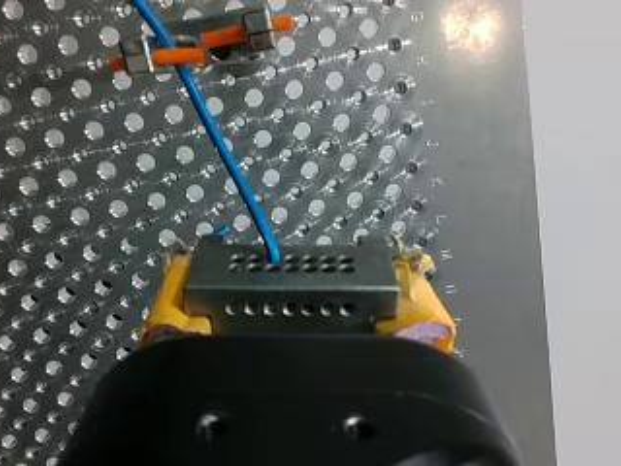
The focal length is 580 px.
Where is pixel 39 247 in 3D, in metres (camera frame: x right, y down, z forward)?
(-0.142, 0.008, 0.304)

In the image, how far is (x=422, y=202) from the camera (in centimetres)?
33.1

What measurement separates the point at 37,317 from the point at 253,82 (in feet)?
0.56

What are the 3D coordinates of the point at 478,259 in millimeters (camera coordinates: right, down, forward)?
(97, 15, 342)

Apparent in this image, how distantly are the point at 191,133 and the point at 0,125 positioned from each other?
0.301 feet

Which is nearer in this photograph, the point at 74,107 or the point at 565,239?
the point at 74,107

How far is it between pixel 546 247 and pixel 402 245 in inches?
3.42

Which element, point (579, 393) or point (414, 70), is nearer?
point (414, 70)

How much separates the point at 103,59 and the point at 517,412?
0.32 metres

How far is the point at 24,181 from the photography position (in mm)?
294

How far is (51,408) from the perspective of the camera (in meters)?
0.33

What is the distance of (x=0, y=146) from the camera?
0.945 feet

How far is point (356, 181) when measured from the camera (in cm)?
32.6

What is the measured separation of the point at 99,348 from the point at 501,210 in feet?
0.78

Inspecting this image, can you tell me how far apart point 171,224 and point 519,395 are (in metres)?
0.24

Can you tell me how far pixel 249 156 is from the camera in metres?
0.32

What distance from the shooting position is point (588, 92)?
32.9cm

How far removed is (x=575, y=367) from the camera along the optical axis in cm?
37.5

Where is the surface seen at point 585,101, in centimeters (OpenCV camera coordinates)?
(15.1, -7.2, 33.1)

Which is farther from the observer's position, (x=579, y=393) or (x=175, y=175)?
(x=579, y=393)

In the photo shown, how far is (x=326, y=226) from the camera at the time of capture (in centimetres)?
33.3
